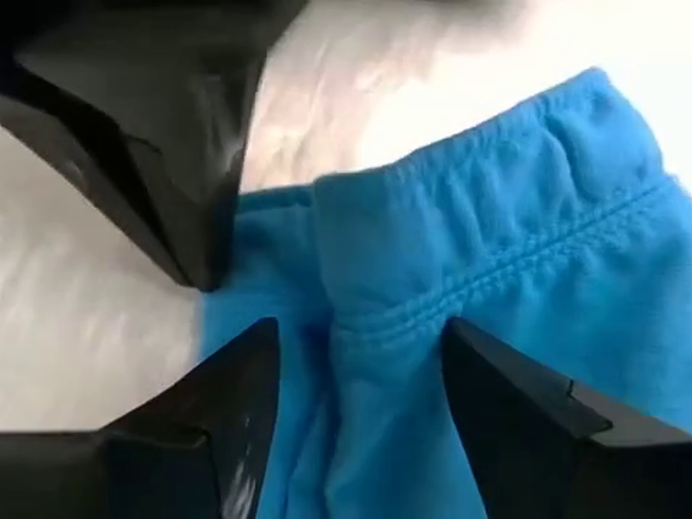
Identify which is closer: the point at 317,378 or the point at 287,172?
the point at 317,378

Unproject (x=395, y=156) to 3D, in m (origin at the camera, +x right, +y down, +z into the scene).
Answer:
(0.017, -0.036, 0.167)

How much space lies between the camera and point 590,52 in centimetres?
21.4

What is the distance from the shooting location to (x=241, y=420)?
0.234 feet

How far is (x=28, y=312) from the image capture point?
119mm

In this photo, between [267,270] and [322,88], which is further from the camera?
[322,88]

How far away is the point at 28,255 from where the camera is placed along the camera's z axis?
124 millimetres

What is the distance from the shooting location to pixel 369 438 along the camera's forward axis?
0.329 feet

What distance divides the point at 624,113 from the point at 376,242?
2.66 inches

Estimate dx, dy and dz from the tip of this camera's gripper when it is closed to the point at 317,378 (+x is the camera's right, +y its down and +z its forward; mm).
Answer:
(-10, 9, 1)

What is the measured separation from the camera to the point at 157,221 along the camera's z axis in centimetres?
9.8

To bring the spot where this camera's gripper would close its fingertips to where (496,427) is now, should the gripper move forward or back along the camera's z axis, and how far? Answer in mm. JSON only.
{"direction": "back", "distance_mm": 30}

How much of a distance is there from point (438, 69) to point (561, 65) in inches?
2.34

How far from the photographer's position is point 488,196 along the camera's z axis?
101 mm

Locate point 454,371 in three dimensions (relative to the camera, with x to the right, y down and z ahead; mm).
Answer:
(22, 23, 97)

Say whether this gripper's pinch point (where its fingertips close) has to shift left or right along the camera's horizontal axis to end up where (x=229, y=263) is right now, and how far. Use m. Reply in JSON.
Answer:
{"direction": "left", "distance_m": 0.033}

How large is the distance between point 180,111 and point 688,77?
0.247m

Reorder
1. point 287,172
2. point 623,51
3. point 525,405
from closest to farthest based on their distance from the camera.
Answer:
1. point 525,405
2. point 287,172
3. point 623,51

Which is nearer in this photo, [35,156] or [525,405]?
[525,405]

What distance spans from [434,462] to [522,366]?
36mm

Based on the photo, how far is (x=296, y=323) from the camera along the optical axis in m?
0.113

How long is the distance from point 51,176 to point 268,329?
8.9 cm

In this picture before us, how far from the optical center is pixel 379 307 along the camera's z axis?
0.323 ft

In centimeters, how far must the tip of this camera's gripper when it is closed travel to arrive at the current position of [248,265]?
3.4

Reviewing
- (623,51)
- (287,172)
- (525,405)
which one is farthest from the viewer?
(623,51)

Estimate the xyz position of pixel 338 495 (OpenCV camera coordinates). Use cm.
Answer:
(-0.2, 5.2, 10.2)

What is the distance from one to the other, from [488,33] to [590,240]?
13.0cm
